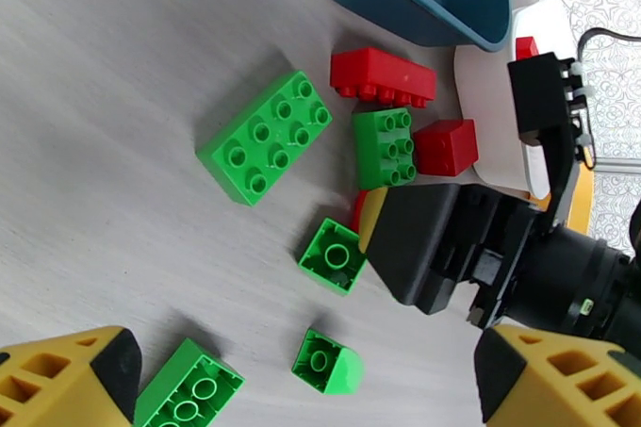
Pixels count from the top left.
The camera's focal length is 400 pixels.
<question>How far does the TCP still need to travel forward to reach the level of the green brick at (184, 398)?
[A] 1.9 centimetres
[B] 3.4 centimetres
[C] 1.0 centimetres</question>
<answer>[B]</answer>
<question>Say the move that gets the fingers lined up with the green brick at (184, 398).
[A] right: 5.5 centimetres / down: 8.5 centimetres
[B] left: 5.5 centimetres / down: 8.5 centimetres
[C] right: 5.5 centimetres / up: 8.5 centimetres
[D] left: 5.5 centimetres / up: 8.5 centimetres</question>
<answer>[B]</answer>
